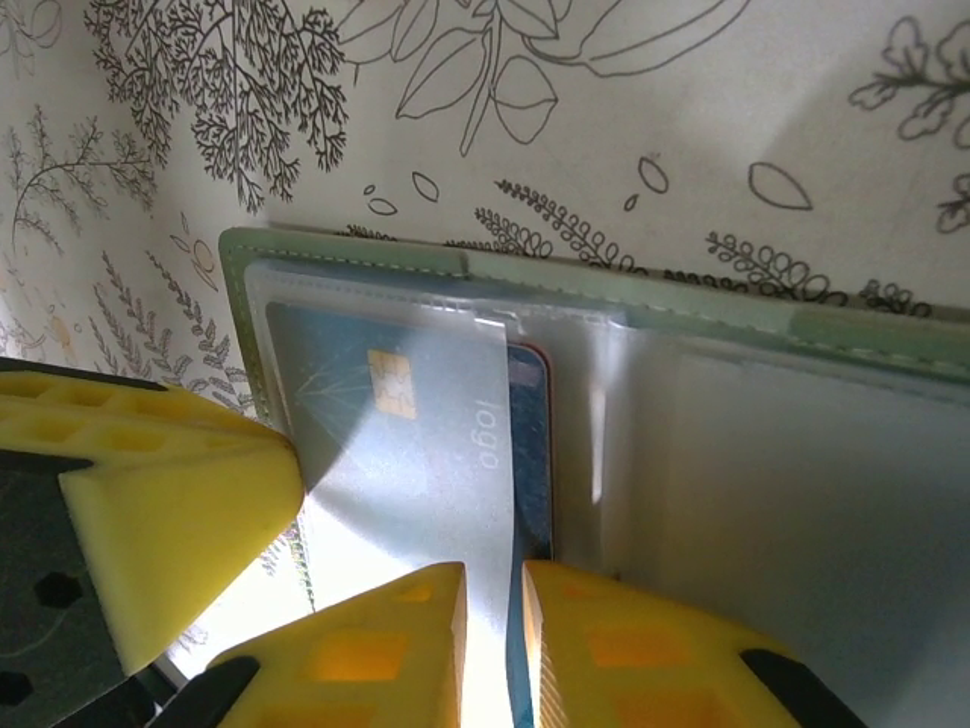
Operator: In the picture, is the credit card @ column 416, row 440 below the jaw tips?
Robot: No.
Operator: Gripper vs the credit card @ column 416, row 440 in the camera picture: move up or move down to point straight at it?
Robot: Needs to go up.
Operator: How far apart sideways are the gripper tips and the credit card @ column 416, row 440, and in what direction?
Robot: It's 1.3 centimetres left.
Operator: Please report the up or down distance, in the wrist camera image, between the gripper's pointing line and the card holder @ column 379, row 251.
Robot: A correction of 4.8 centimetres up.
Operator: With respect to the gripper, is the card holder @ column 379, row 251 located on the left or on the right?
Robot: Should be left.
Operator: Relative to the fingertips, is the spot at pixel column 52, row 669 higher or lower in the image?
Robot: The spot at pixel column 52, row 669 is lower in the image.
